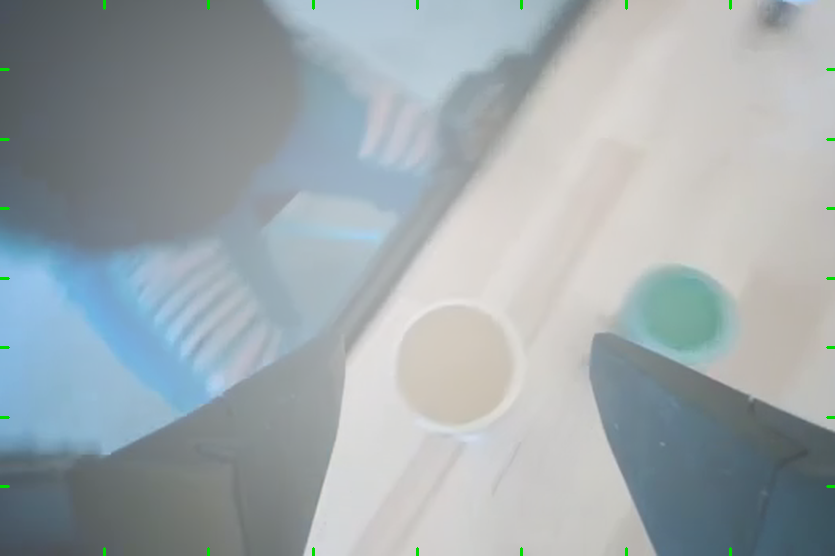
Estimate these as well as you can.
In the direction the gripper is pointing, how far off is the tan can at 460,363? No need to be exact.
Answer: 10 centimeters.
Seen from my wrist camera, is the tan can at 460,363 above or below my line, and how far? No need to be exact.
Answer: Down 6 centimeters.
